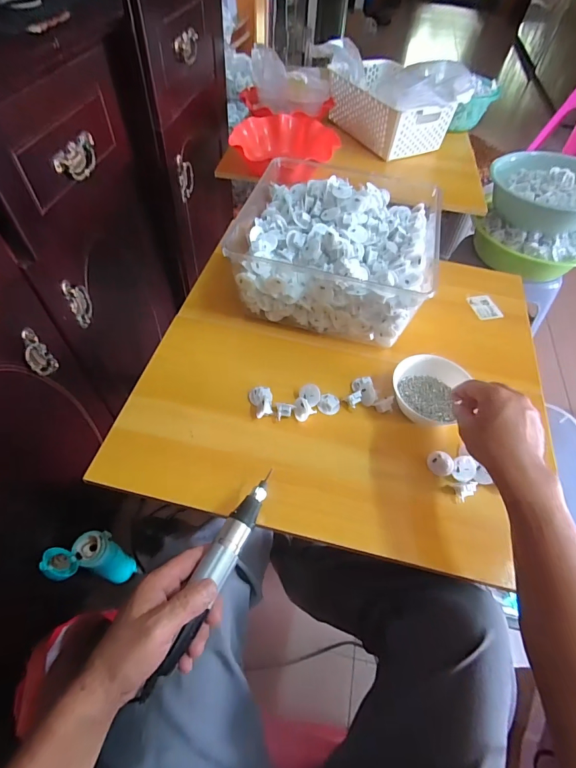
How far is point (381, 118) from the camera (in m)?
0.915
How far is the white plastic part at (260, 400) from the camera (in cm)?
56.6
